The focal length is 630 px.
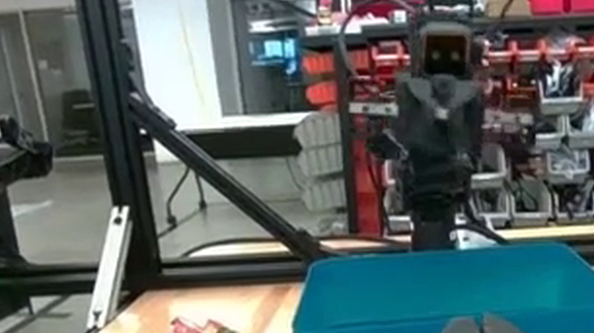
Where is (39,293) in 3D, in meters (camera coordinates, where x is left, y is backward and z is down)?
(0.319, -0.852, 0.163)

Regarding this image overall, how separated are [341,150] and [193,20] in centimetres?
255.5

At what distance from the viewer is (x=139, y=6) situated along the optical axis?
506.8 cm

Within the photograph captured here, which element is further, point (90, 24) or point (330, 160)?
point (330, 160)

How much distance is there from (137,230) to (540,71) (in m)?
1.814

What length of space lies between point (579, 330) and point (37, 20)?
4.722 metres

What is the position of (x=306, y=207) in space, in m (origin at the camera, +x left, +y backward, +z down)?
(-0.056, -3.037, 0.198)

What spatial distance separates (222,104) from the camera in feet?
16.342

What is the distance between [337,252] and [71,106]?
4.184 metres

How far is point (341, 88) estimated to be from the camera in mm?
2656

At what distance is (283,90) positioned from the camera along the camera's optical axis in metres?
4.871

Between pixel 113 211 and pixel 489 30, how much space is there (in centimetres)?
180.7

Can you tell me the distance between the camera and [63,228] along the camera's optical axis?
3.800m

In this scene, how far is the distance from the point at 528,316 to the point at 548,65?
6.436 ft

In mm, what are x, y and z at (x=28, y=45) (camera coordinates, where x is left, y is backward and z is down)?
(1734, -4645, -776)

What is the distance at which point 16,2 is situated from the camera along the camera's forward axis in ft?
15.266

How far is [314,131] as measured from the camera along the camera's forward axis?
113.00 inches

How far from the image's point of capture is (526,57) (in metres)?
2.189

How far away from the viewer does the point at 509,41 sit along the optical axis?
88.09 inches
